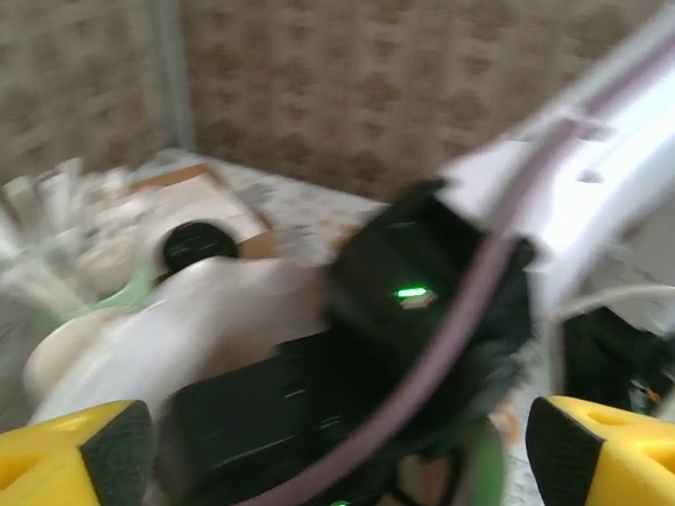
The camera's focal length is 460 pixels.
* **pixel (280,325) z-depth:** 0.256 meters
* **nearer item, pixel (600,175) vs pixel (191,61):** Pixel (600,175)
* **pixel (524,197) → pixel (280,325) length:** 0.147 meters
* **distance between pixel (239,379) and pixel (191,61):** 0.780 meters
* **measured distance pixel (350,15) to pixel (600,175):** 0.606 meters
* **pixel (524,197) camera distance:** 0.169 meters
